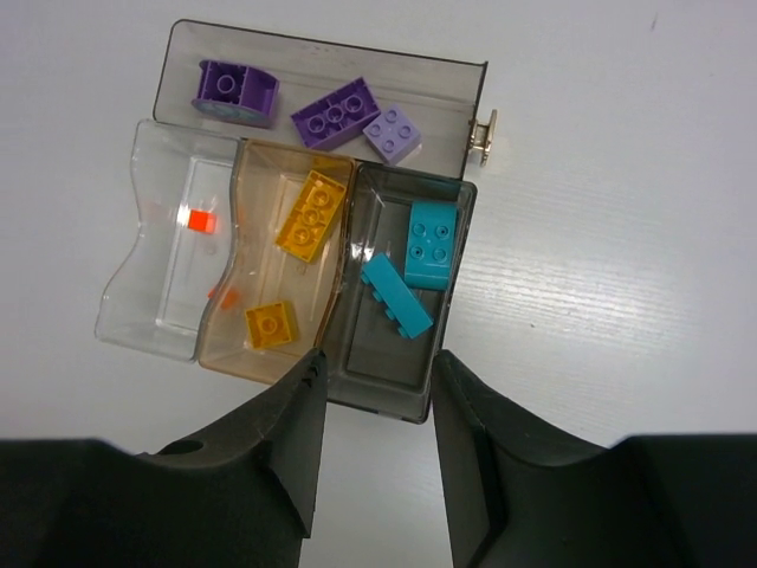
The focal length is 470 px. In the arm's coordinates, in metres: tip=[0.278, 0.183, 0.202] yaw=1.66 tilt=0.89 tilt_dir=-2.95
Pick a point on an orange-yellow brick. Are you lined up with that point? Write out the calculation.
Orange-yellow brick: pixel (303, 236)
Spot straight below the gripper: (412, 331)
Offset right in the picture ≈ -0.085 m
Offset up in the picture ≈ 0.073 m
Picture right, in the arm's axes = (cos(yaw), sin(yaw)) = (cos(1.66), sin(1.66)) = (-0.089, 0.996)
Picture up, in the arm's axes = (-sin(yaw), cos(yaw)) = (-0.996, -0.089)
Move = offset right × picture right + offset up × picture up = -0.085 × (-0.089, 0.996) + 0.073 × (-0.996, -0.089) = (-0.065, -0.091) m
New position = tip + move = (0.278, 0.183) + (-0.065, -0.091) = (0.213, 0.092) m
Length of the move = √((-0.065)² + (-0.091)²) = 0.112 m
Lined up (within 0.02 m)? 0.112 ≥ 0.02, so no
